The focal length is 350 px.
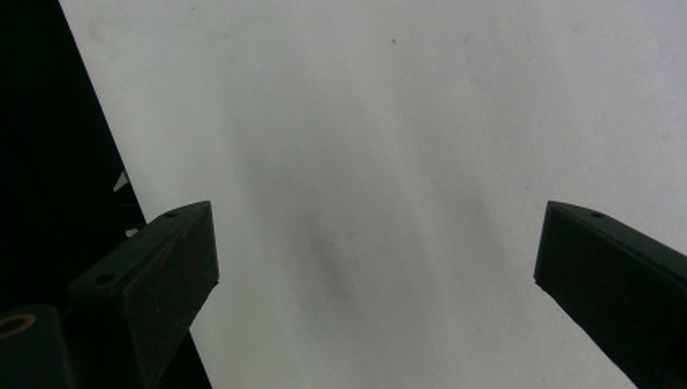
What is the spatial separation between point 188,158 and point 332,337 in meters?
0.09

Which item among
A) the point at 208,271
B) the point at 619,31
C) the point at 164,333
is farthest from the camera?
the point at 619,31

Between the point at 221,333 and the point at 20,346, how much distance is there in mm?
98

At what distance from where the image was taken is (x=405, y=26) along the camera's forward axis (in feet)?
0.41

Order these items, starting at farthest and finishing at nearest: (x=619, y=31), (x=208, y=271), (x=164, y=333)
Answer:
(x=619, y=31), (x=208, y=271), (x=164, y=333)

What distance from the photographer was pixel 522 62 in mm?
124

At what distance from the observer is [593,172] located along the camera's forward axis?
0.12m

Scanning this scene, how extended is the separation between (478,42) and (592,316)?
9.4cm

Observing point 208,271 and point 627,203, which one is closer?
point 208,271

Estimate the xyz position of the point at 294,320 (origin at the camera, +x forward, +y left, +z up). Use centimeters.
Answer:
(13.9, 1.9, -5.0)

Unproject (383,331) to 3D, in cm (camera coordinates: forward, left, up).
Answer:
(13.6, -1.6, -5.3)

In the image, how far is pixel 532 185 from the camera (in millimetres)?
127

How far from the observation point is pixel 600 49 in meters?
0.12

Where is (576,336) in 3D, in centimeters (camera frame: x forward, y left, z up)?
(13.0, -8.6, -5.3)

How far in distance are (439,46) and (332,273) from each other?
9.3cm

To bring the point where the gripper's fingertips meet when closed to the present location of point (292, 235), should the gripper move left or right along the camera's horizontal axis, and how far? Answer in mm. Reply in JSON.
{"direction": "left", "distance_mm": 28}

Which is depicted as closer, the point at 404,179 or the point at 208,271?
the point at 208,271

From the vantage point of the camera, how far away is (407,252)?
0.13m

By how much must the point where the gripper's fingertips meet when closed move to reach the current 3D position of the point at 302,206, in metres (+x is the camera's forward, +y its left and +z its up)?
(0.022, 0.024, 0.002)

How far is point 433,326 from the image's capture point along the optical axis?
134 millimetres

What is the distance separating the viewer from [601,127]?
0.12 metres

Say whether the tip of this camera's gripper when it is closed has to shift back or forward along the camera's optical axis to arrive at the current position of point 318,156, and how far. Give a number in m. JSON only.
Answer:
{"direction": "forward", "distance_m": 0.020}

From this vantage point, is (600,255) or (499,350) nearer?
(600,255)

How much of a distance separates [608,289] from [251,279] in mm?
114

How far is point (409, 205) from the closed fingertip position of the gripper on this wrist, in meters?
0.03

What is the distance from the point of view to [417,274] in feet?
0.44

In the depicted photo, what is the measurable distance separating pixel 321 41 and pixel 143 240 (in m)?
0.09
